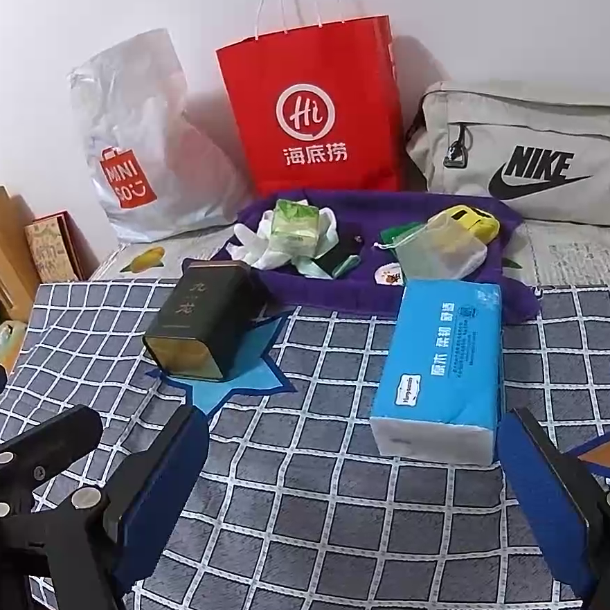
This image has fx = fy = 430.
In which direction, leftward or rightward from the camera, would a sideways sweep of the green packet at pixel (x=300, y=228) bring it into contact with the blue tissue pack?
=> Rightward
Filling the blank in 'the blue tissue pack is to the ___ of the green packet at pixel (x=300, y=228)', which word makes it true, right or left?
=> Right
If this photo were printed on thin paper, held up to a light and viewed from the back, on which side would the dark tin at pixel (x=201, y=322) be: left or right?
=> Right
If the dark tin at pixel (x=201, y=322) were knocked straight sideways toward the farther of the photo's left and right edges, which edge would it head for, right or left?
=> Right
